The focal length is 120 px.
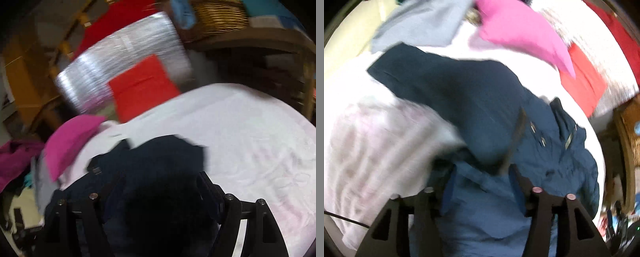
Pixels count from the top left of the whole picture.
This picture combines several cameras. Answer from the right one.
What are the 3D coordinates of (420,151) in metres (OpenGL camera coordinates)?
(-0.084, -0.022, -0.148)

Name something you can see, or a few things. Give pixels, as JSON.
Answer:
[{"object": "white embossed bedspread", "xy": [373, 138]}, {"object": "magenta pillow", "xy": [521, 33]}, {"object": "grey garment", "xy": [422, 23]}, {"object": "dark navy padded jacket", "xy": [482, 110]}]

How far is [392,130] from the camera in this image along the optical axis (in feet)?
0.490

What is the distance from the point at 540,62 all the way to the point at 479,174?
0.418 metres

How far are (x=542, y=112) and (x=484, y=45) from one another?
0.932ft

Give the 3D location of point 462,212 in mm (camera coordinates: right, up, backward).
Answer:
(-24, -92, -124)

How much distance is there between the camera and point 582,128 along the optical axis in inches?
11.26

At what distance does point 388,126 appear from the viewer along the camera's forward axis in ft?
0.485

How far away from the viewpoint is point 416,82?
15.3 cm

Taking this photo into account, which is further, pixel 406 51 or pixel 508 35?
pixel 508 35

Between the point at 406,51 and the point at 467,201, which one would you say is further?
the point at 406,51

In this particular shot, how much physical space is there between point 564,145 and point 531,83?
0.227 meters

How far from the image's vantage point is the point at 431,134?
0.164m

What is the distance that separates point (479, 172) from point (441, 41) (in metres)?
0.349

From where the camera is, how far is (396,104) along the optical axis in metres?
0.170

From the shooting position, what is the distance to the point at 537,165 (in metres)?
0.199

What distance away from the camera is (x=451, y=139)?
170mm

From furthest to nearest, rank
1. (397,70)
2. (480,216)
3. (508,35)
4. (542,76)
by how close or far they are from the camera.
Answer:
1. (542,76)
2. (508,35)
3. (397,70)
4. (480,216)
